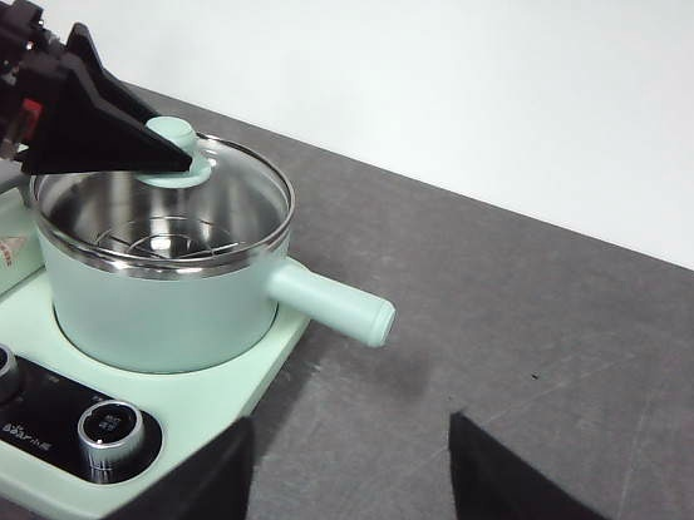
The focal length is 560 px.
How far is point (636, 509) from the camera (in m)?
0.422
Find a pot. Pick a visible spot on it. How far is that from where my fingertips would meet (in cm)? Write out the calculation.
Where the fingertips would meet: pixel (354, 434), depth ≈ 12.3 cm
Pot: pixel (171, 276), depth ≈ 31.4 cm
Ahead = object depth − fingertip depth = 31.4 − 12.3 = 19.1 cm
Right of the fingertips ≈ -10.0 cm
Down from the fingertips ≈ -4.2 cm
Total distance = √(ahead² + right² + down²) = √(19.1² + (-10.0)² + (-4.2)²) = 22.0 cm
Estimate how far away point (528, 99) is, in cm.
66.7
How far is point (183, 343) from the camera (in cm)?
35.0
